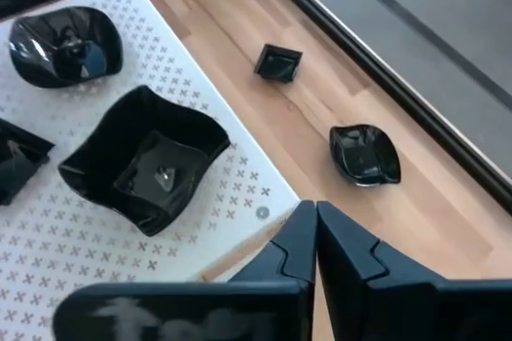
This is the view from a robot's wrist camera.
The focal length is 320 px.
Operator: Do you know how wide the rounded black glossy plate at (364, 154) is?
Robot: I'd say 3.3 inches.
Operator: Could you check which is nearer to the camera, the square black dish at (134, 170) or the rounded black glossy plate at (364, 154)?
Robot: I'd say the square black dish.
Operator: Distance from the rounded black glossy plate at (364, 154) to the square black dish at (134, 170)?
Robot: Around 10.8 inches, point to point.
